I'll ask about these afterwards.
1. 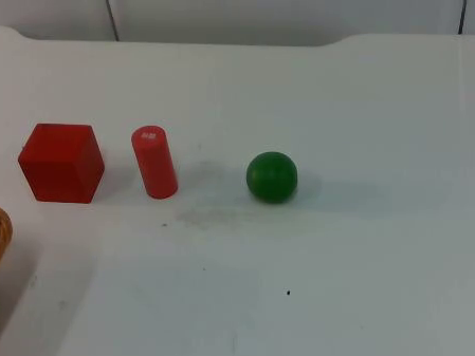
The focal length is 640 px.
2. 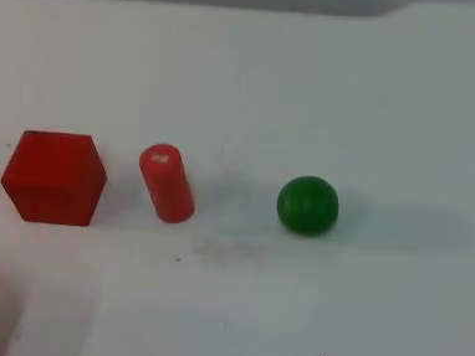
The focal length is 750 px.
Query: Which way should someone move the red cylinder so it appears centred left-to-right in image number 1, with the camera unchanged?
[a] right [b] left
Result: [a]
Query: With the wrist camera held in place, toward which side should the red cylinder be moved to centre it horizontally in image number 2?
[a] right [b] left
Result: [a]
